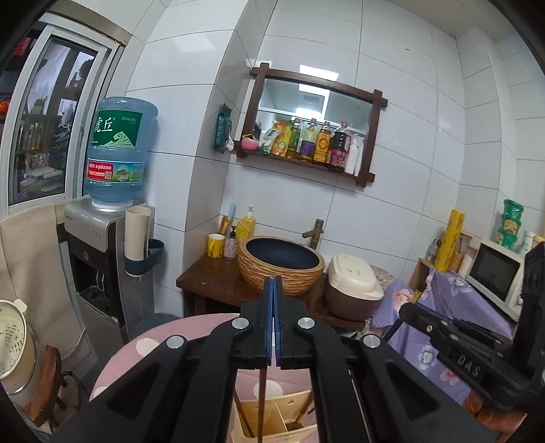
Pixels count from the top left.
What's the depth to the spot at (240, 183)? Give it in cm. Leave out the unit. 111.6
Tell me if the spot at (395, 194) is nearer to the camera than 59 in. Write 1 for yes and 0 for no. 1
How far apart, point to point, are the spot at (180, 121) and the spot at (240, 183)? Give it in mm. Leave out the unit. 504
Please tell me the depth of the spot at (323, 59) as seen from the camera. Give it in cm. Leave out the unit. 89.0
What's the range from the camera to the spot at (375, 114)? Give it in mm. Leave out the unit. 916
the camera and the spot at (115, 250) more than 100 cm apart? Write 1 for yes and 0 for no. 0
